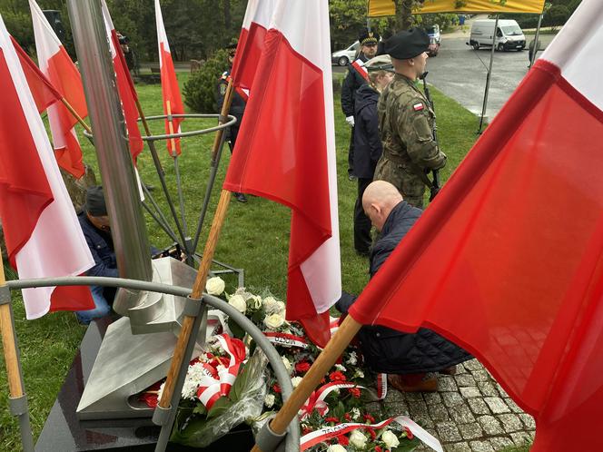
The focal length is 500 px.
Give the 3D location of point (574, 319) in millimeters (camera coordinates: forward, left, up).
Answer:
(1127, -620, -213)

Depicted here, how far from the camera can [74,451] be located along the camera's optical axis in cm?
210

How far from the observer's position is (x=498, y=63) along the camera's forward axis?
72.2ft

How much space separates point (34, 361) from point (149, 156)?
21.4 feet

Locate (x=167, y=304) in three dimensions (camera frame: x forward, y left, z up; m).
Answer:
(1.96, 0.53, -0.31)

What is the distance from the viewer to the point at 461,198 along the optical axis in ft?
3.40

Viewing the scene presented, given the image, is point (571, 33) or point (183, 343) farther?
point (183, 343)

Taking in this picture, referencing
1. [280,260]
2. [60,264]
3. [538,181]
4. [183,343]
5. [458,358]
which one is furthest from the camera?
[280,260]

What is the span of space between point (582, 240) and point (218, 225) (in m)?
0.96

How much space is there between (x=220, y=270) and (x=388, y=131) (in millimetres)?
2240

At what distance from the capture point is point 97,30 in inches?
55.2

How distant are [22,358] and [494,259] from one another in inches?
158

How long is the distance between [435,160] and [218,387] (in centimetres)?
252

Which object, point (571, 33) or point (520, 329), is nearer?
point (571, 33)

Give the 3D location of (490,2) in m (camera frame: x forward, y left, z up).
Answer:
(8.32, -3.17, 3.75)

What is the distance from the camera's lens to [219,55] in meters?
14.1

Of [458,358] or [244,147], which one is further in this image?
[458,358]

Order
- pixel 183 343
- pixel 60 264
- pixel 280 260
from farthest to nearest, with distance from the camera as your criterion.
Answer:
pixel 280 260 → pixel 60 264 → pixel 183 343

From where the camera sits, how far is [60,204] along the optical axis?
2.08 metres

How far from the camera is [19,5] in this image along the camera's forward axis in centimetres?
2561

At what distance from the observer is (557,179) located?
1.09 m

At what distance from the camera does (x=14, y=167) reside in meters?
1.95

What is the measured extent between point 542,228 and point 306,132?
0.89 meters
